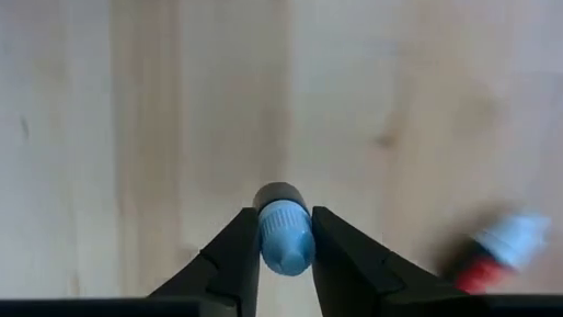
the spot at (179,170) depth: 0.145 m.
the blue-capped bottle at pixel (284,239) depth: 0.090 m.
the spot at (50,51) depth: 0.132 m.
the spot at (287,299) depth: 0.160 m.
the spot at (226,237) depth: 0.083 m.
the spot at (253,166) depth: 0.148 m.
